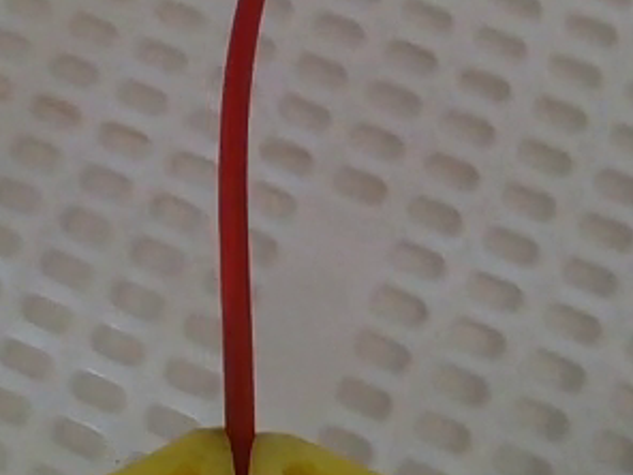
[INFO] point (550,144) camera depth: 16.8cm
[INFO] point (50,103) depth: 16.5cm
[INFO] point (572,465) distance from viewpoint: 16.2cm
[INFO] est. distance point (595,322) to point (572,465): 2.6cm
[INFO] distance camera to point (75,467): 15.9cm
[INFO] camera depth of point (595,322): 16.5cm
